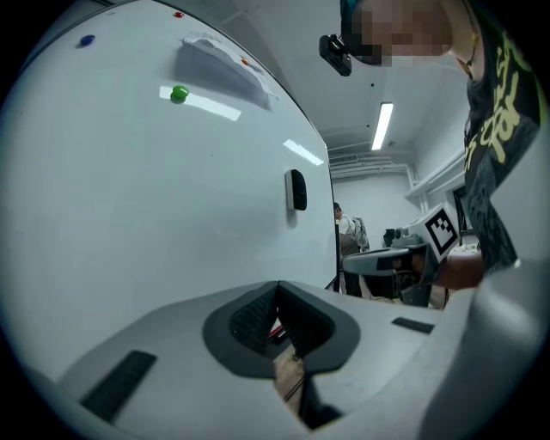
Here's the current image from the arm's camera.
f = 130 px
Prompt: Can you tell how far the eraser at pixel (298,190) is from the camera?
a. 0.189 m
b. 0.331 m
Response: b

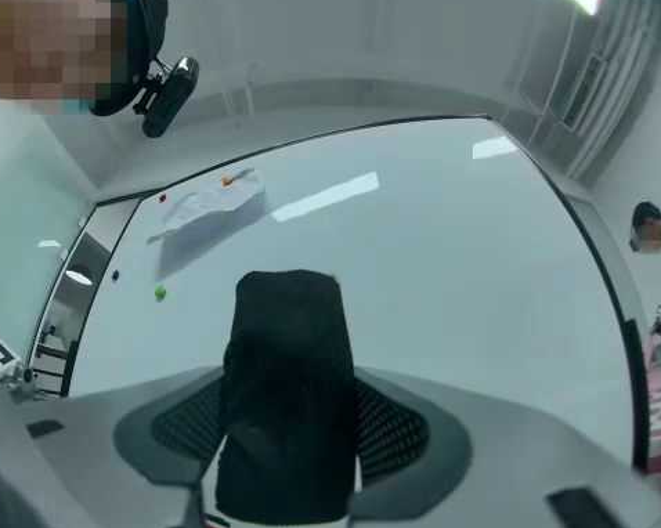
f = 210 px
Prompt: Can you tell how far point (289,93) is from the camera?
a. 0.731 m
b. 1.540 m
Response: b

